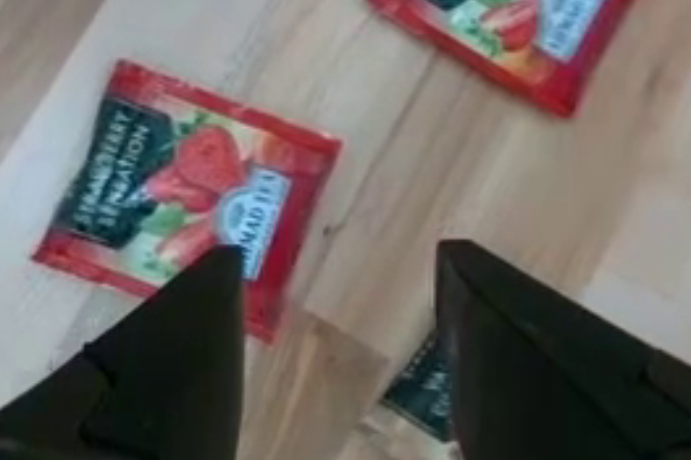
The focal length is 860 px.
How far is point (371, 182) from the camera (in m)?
0.264
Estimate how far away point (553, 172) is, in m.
0.269
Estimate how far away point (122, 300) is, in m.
0.253
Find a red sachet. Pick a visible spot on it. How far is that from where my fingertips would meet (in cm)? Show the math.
Where the fingertips would meet: at (346, 286), depth: about 11.0 cm
Red sachet: at (182, 177), depth: about 25.5 cm
Ahead = object depth - fingertip depth = 25.5 - 11.0 = 14.5 cm
Right of the fingertips: about -3.6 cm
Down from the fingertips: about -0.7 cm
Straight-line distance = sqrt(ahead^2 + right^2 + down^2) = sqrt(14.5^2 + (-3.6)^2 + (-0.7)^2) = 15.0 cm
